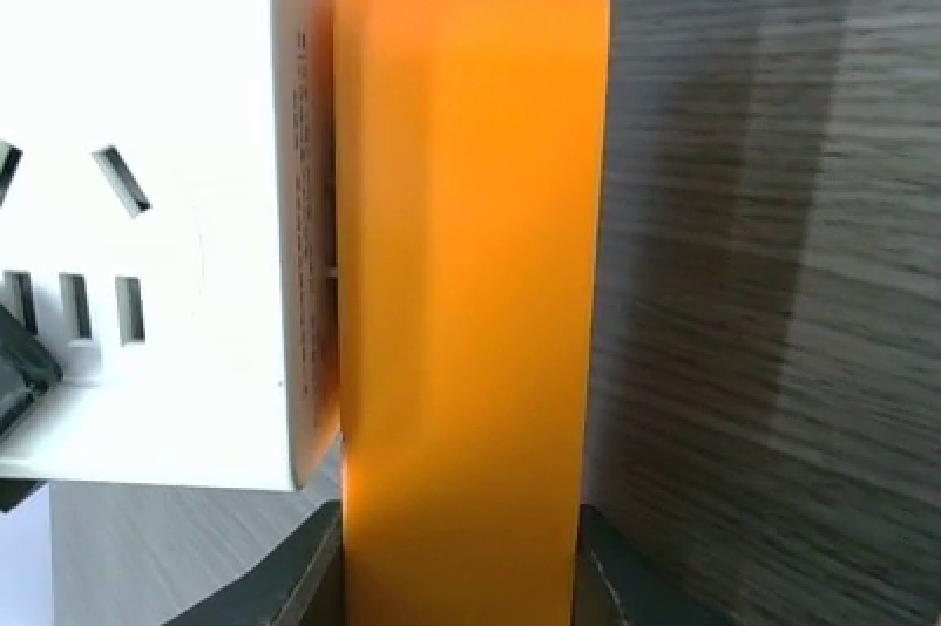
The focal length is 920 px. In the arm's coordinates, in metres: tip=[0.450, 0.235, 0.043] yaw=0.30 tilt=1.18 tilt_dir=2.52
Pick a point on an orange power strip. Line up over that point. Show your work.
Orange power strip: at (468, 66)
Going straight down, the gripper lands at: (462, 522)
Gap right in the image ≈ 0.038 m
Gap up in the image ≈ 0.058 m
Image right, in the arm's axes = (cos(yaw), sin(yaw)) = (cos(0.30), sin(0.30)) = (0.955, 0.296)
Image up, in the arm's axes = (-sin(yaw), cos(yaw)) = (-0.296, 0.955)
Move = gap right × image right + gap up × image up = 0.038 × (0.955, 0.296) + 0.058 × (-0.296, 0.955) = (0.019, 0.067) m
Goal = tip + move = (0.450, 0.235) + (0.019, 0.067) = (0.469, 0.302) m
Length of the move = √(0.019² + 0.067²) = 0.070 m
Already lined up (within 0.02 m)? 0.070 ≥ 0.02, so no
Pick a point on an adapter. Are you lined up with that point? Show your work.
Adapter: at (83, 141)
Going straight down, the gripper lands at: (462, 522)
Gap right in the image ≈ 0.020 m (measured in the arm's xy plane; from this camera angle, the point appears left of the landing spot)
Gap up in the image ≈ 0.049 m
Image right, in the arm's axes = (cos(yaw), sin(yaw)) = (cos(0.30), sin(0.30)) = (0.955, 0.296)
Image up, in the arm's axes = (-sin(yaw), cos(yaw)) = (-0.296, 0.955)
Move = gap right × image right + gap up × image up = 0.020 × (0.955, 0.296) + 0.049 × (-0.296, 0.955) = (0.005, 0.053) m
Goal = tip + move = (0.450, 0.235) + (0.005, 0.053) = (0.455, 0.288) m
Length of the move = √(0.005² + 0.053²) = 0.053 m
Lined up (within 0.02 m)? 0.053 ≥ 0.02, so no
